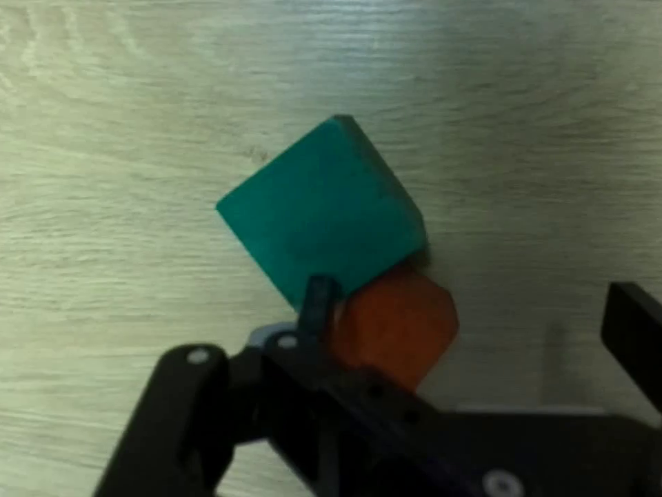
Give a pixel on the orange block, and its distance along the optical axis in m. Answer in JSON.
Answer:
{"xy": [402, 324], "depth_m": 0.178}

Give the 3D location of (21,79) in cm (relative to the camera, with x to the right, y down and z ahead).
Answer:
(-12.6, -6.9, 21.5)

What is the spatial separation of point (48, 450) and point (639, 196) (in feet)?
0.963

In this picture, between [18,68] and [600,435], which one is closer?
[600,435]

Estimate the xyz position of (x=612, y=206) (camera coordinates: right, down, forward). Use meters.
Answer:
(0.113, -0.017, 0.196)

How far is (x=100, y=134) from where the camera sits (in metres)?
0.217

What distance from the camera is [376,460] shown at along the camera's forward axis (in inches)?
3.26

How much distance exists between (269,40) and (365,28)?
0.037m

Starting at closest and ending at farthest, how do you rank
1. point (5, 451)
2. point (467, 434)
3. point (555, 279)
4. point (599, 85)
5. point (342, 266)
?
1. point (467, 434)
2. point (342, 266)
3. point (599, 85)
4. point (555, 279)
5. point (5, 451)

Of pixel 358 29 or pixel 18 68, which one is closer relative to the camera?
pixel 358 29

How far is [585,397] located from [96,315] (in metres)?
0.222

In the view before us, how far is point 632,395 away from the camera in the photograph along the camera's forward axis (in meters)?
0.214

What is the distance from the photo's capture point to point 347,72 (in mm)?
198

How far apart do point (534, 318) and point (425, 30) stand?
126 millimetres

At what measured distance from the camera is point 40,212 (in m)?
0.228

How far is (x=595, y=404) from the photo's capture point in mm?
217

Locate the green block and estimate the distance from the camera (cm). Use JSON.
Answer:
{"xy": [326, 215], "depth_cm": 15.6}

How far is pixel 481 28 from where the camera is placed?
0.187 m

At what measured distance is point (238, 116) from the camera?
0.680ft
